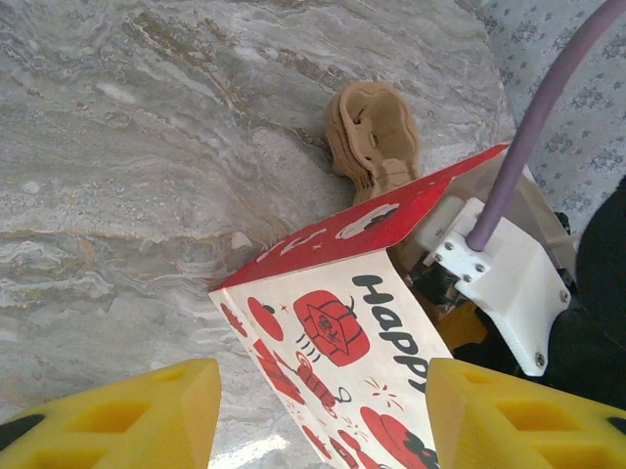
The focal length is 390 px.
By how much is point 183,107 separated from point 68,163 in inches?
4.72

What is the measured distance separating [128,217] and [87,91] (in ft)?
0.396

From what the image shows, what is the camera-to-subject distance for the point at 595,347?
152 mm

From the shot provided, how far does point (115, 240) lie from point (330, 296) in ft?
0.755

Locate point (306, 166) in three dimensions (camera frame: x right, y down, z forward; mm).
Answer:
(-13, -80, 451)

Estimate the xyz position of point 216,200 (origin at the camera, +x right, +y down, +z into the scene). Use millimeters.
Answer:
(-101, -34, 385)

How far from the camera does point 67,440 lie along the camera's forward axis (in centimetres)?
5.8

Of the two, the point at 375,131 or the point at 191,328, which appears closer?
the point at 191,328

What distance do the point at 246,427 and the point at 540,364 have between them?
28.0cm

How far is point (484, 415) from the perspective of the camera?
6.3 cm

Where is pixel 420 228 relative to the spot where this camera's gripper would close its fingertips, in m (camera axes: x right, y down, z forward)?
(0.044, -0.038, 0.077)

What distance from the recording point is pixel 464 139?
62.4cm

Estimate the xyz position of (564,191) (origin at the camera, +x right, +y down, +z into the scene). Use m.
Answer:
(0.477, -0.085, 0.733)

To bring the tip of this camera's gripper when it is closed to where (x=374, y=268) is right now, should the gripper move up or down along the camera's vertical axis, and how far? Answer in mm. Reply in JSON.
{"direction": "up", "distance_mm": 22}

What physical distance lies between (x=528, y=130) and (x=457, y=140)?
517mm

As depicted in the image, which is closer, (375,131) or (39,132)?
(39,132)

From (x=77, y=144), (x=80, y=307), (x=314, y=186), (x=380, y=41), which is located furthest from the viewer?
(x=380, y=41)

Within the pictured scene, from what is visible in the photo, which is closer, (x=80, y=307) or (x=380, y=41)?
(x=80, y=307)

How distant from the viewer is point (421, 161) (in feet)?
1.829

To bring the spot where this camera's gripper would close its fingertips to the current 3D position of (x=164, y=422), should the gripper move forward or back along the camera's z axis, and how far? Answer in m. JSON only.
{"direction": "back", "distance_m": 0.029}

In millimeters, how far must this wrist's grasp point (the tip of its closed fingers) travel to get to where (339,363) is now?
137

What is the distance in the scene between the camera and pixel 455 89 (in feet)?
2.094

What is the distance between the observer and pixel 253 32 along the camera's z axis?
449 mm

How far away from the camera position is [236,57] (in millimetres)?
431

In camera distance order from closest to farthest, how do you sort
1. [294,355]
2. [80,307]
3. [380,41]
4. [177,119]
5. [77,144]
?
[294,355] → [80,307] → [77,144] → [177,119] → [380,41]

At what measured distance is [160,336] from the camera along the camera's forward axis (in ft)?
1.096

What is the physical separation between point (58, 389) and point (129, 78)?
0.914 feet
